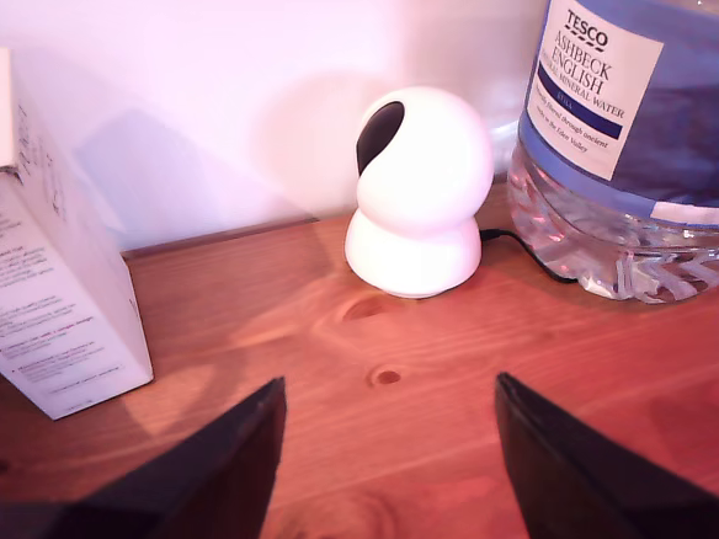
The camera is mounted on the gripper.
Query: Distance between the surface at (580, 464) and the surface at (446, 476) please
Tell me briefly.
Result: roughly 19.9 centimeters
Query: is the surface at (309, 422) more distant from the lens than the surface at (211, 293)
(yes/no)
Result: No
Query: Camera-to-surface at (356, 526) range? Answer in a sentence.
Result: I'd estimate 26.2 centimeters.
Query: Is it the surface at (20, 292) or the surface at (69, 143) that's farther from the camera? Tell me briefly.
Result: Probably the surface at (69, 143).
